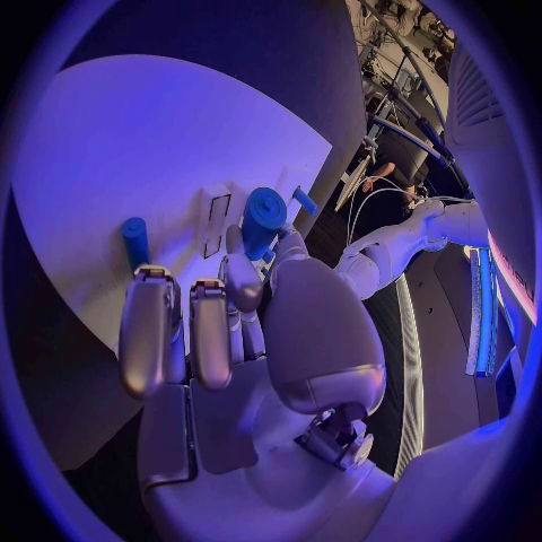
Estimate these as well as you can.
Please tell me the depth of the surface at [392, 370] as seen from the camera. Use meters. No need to be exact. Answer: 1.27 m.
I want the one farther from the camera, the surface at [150, 253] or the blue peg at [136, 239]. Answer: The surface at [150, 253].
Does the camera see the surface at [250, 145] from a shorter distance than the surface at [164, 164]? (yes/no) Answer: No.
Give me the range from the camera to the surface at [325, 139]. Use meters. No need to be exact. Answer: 0.22 m.
How far from the camera would you say the surface at [283, 127] is, in meters? No need to be exact. Answer: 0.12 m.
